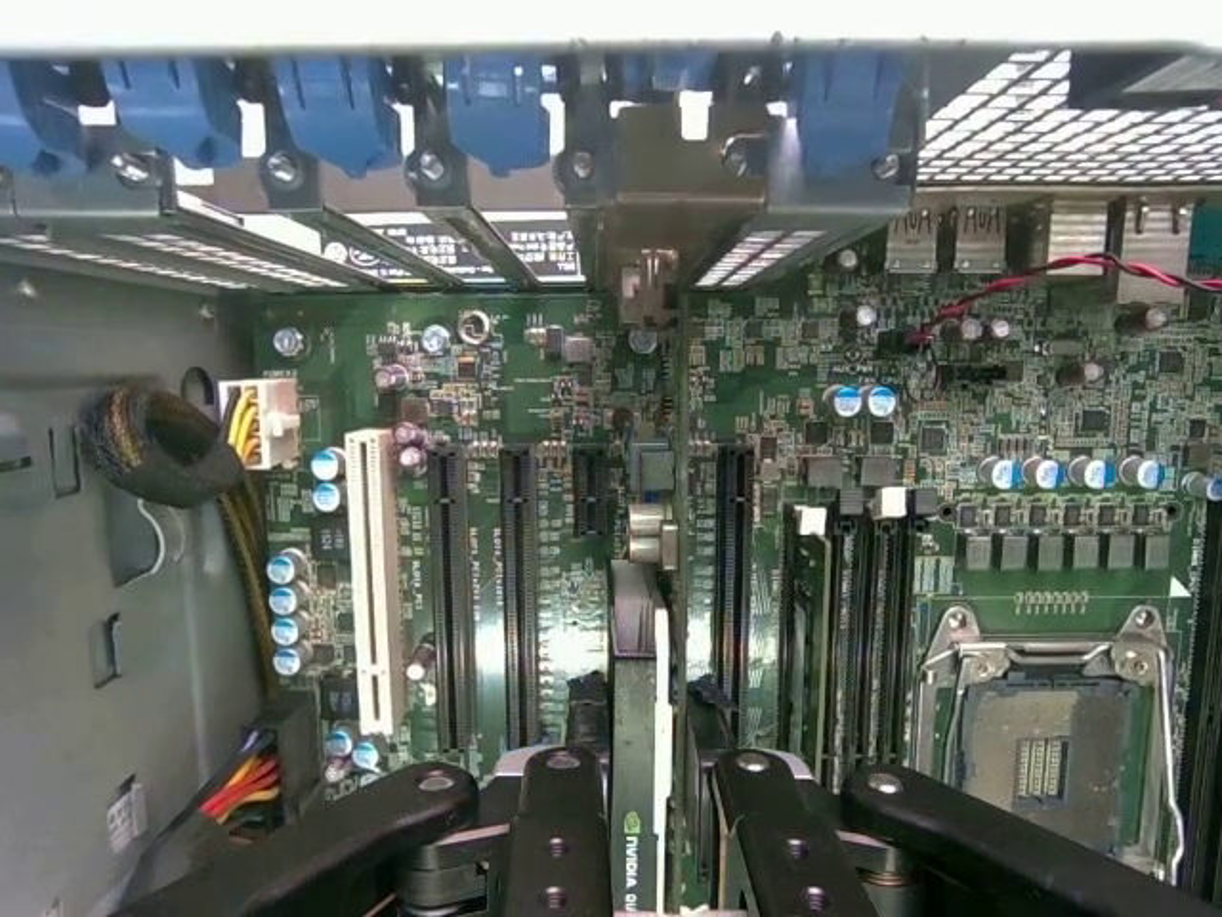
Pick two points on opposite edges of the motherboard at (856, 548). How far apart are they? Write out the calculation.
True span ≈ 27.3 cm
Edges: (270, 493), (1198, 581)
Span in the image = √((1198 - 270)² + (581 - 493)²) = 932 px
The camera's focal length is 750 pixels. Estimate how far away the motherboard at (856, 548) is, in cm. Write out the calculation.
Distance from the camera = focal length · true span / span in the image = 750 · 27.3 / 932 = 22.0 cm
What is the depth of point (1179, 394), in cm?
21.3
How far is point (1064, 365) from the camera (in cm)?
21.1
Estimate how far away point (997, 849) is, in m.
0.082
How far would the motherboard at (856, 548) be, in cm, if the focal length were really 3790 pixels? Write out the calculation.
Distance from the camera = focal length · true span / span in the image = 3790 · 27.3 / 932 = 111.0 cm
